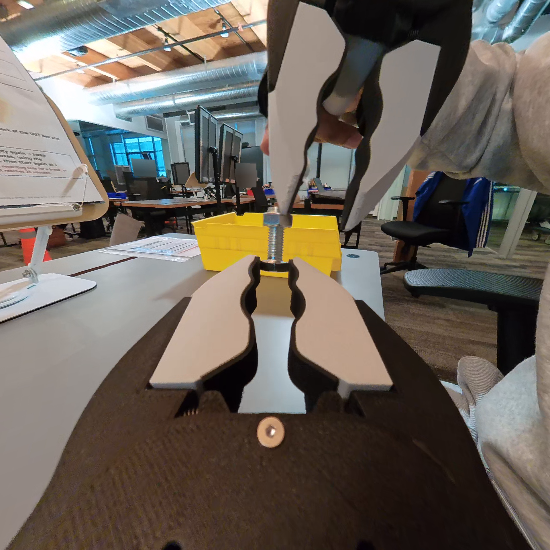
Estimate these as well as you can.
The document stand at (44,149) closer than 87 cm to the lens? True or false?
true
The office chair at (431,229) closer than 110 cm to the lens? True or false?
false
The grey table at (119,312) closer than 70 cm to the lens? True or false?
true
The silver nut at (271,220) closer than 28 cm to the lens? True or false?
true
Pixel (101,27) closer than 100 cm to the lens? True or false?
false
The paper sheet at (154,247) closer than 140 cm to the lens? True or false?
true
